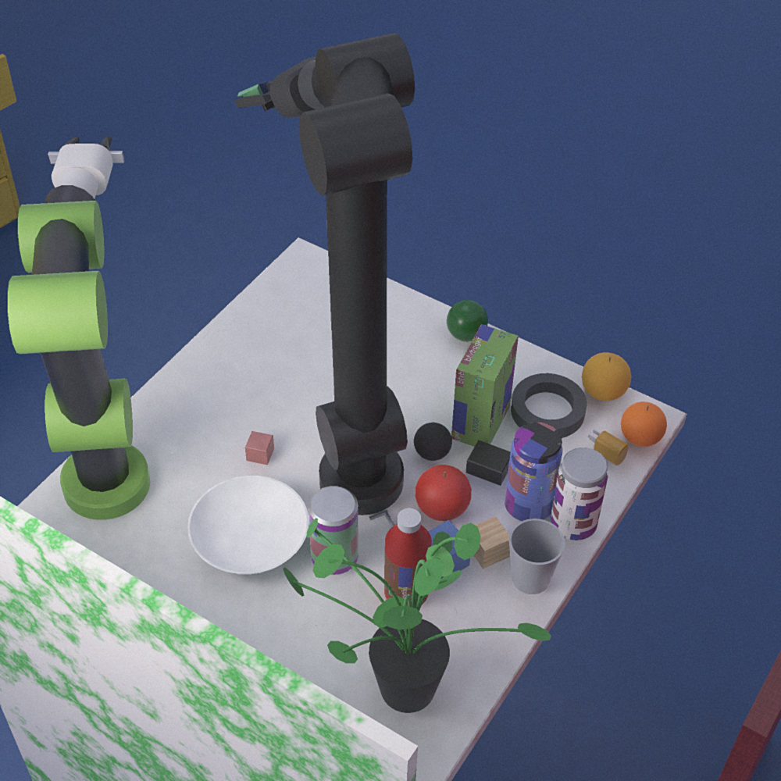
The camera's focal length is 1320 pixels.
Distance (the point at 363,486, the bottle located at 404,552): 20 centimeters
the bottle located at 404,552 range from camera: 169 centimeters
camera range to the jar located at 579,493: 177 centimeters
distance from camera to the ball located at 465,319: 206 centimeters
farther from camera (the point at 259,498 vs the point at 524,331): The point at 524,331
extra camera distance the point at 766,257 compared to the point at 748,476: 47 centimeters
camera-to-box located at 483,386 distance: 186 centimeters
